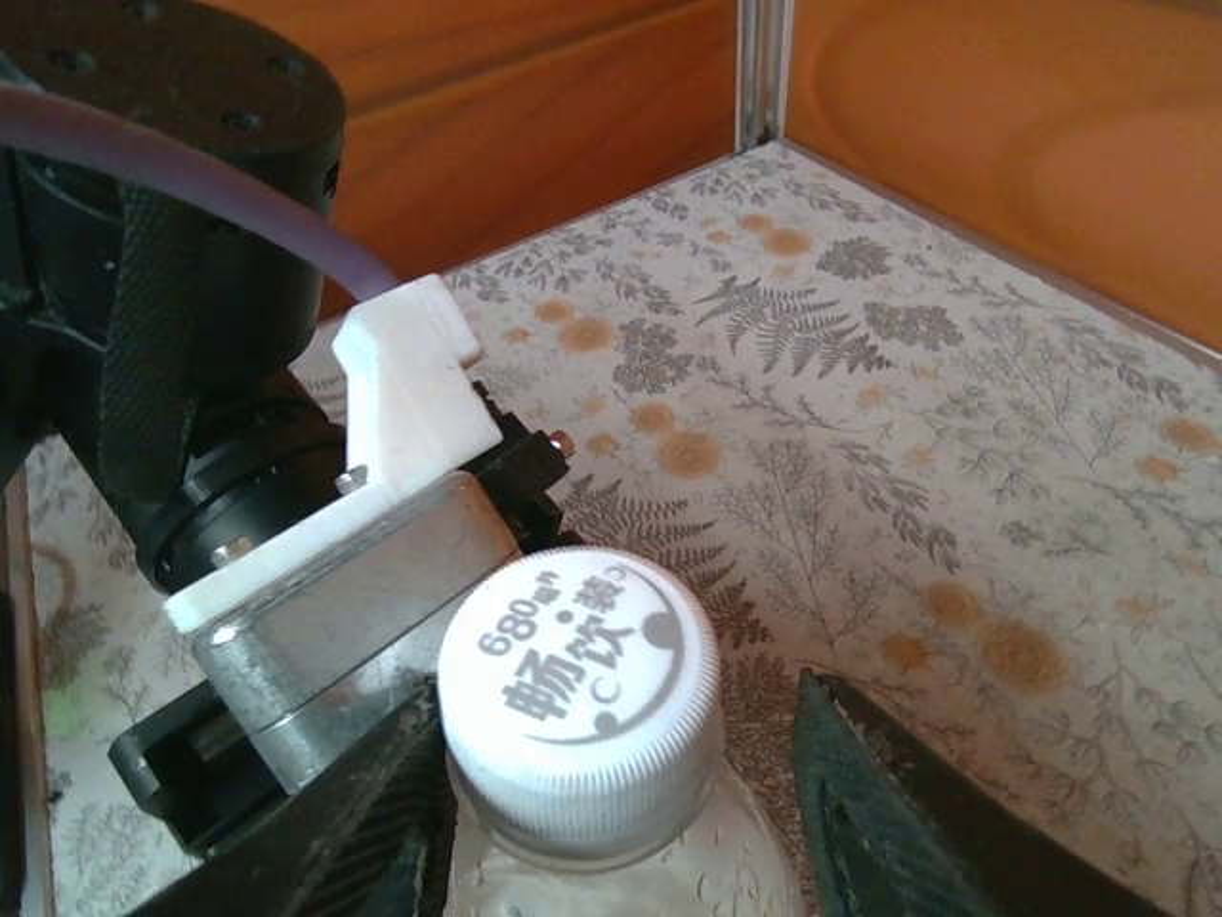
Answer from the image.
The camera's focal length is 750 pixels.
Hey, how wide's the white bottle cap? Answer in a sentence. The breadth of the white bottle cap is about 2.8 cm.
